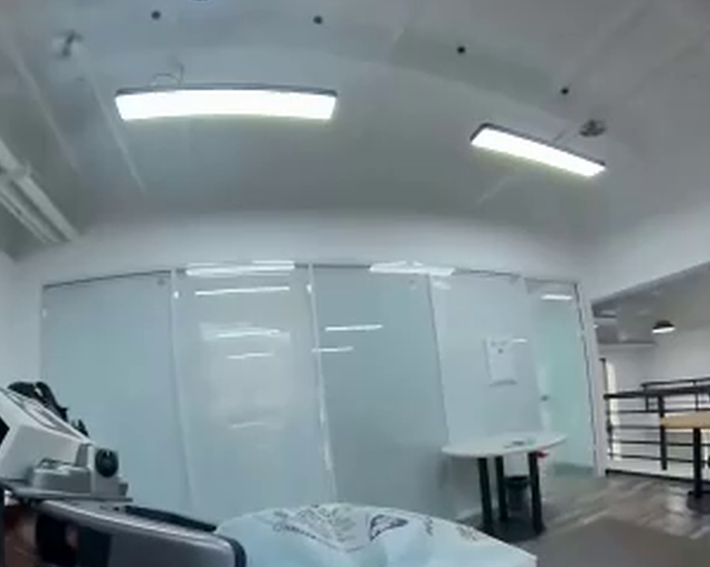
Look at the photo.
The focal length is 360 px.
- camera-nearest of the point at (419,205) and the point at (81,411): the point at (81,411)
- the point at (402,250) z-depth: 3.39 m
- estimated depth of the point at (331,259): 3.18 m
